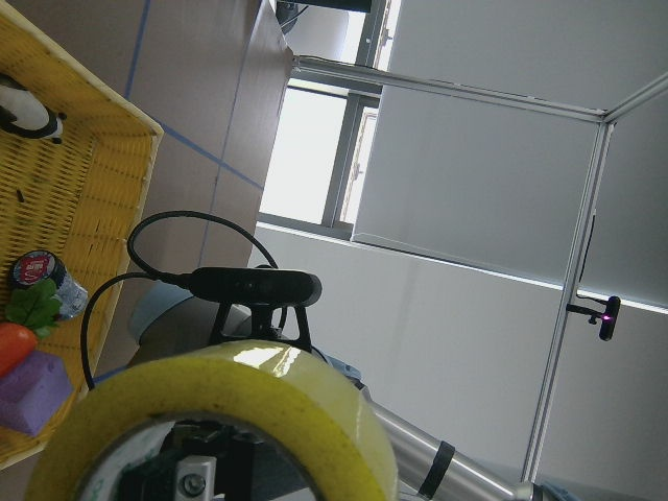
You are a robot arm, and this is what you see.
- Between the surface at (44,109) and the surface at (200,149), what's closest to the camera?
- the surface at (44,109)
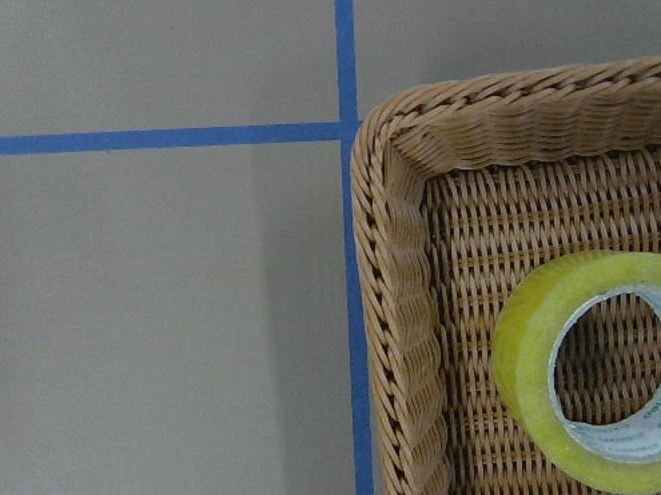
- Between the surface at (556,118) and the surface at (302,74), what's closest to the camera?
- the surface at (556,118)
